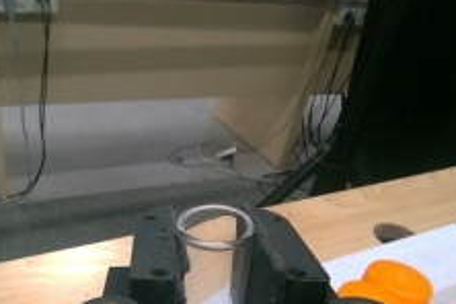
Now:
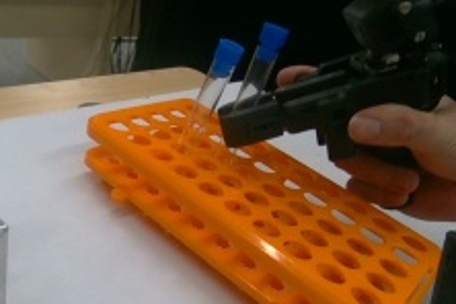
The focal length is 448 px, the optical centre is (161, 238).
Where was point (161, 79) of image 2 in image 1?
[444, 184]
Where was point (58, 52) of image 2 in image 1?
[248, 107]
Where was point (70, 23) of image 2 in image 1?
[269, 82]
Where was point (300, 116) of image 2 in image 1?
out of view
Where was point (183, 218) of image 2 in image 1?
out of view
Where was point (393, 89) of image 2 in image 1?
out of view
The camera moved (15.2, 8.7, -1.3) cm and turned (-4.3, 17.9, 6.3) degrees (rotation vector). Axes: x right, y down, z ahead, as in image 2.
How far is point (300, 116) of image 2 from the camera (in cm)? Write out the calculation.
In image 1: out of view, so can't triangulate
Depth by eye ≈ 28.3 cm
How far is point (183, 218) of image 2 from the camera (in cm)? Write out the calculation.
In image 1: out of view, so can't triangulate
Depth by eye ≈ 30.0 cm
